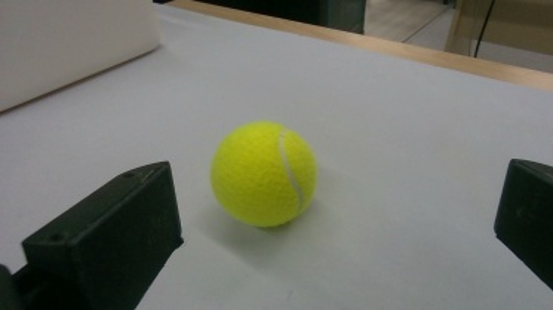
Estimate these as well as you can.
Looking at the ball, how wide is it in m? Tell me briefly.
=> 0.062 m wide.
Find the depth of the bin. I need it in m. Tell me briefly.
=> Somewhere near 0.345 m.
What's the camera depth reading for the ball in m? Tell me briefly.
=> Approximately 0.177 m.
